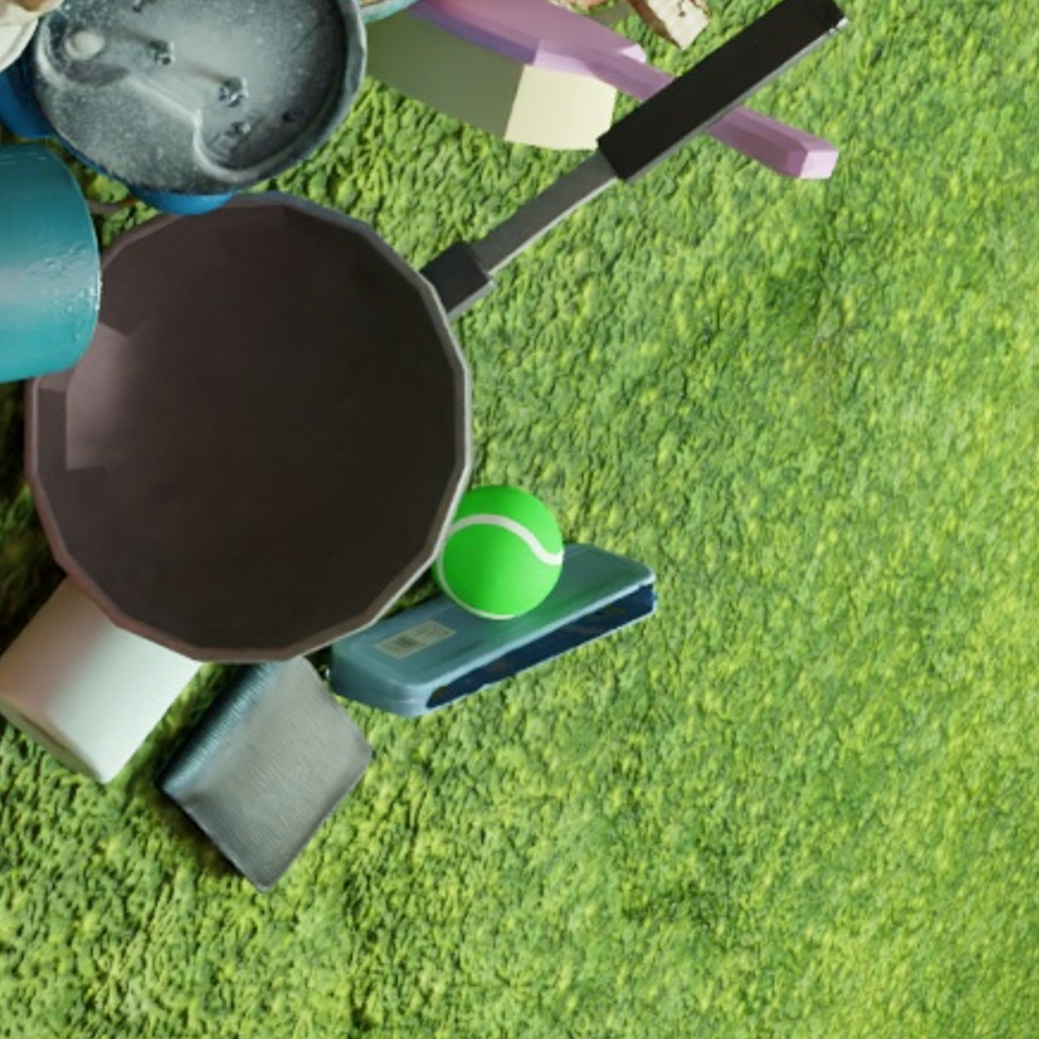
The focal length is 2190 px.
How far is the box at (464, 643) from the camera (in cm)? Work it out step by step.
Opposite edges: (340, 696), (642, 564)
Real size ≈ 16.5 cm
Apparent size = √((642 − 340)² + (696 − 564)²) = 330 px
Depth = focal length × real size / apparent size = 2190 × 16.5 / 330 = 109.5 cm
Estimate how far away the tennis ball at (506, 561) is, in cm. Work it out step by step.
Opposite edges: (498, 486), (498, 620)
Real size ≈ 6.6 cm
Apparent size = 620 − 486 = 134 px
Depth = focal length × real size / apparent size = 2190 × 6.6 / 134 = 107.9 cm
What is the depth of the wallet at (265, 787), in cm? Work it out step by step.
Opposite edges: (327, 686), (206, 836)
Real size ≈ 9.0 cm
Apparent size = √((327 − 206)² + (836 − 686)²) = 193 px
Depth = focal length × real size / apparent size = 2190 × 9.0 / 193 = 102.1 cm
